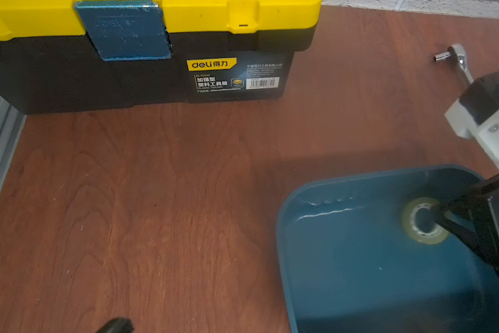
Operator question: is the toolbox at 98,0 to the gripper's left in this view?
Yes.

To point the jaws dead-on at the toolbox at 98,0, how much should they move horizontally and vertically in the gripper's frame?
Left: 144 mm, up: 90 mm.

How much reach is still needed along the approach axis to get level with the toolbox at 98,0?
207 mm.

